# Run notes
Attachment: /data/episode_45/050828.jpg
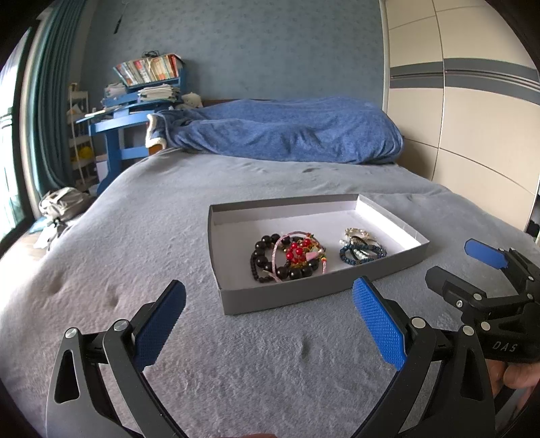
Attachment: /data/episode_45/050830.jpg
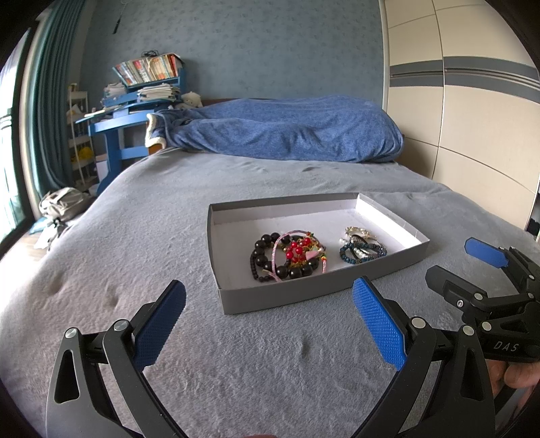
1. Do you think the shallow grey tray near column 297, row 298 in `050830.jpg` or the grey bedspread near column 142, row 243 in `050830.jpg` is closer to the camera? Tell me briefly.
The shallow grey tray, I think.
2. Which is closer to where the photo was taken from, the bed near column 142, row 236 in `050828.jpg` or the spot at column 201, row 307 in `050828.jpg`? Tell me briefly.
The spot at column 201, row 307 in `050828.jpg` is closer to the camera.
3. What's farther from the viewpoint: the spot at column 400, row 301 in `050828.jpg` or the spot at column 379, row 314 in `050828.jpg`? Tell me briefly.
It would be the spot at column 400, row 301 in `050828.jpg`.
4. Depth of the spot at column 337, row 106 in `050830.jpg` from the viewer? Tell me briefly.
Its depth is about 107 centimetres.
